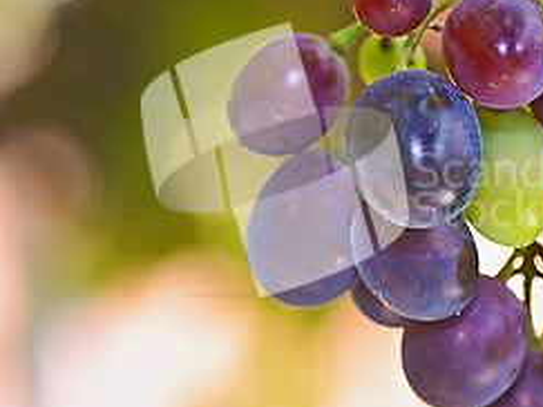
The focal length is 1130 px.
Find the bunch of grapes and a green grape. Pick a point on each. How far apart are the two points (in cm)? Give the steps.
Bunch of grapes: pixel (515, 188), depth: about 15.7 cm
Green grape: pixel (515, 180), depth: about 15.7 cm
Difference in the image plane: about 0.1 cm
Depth difference = 15.7 - 15.7 = 0.0 cm
Total distance = sqrt(difference in the image plane^2 + depth difference^2) = sqrt(0.1^2 + 0.0^2) = 0.1 cm
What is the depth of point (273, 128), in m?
0.174
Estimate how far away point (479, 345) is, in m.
0.166
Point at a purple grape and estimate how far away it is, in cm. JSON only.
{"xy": [414, 148], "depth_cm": 14.4}
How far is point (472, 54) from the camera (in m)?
0.151
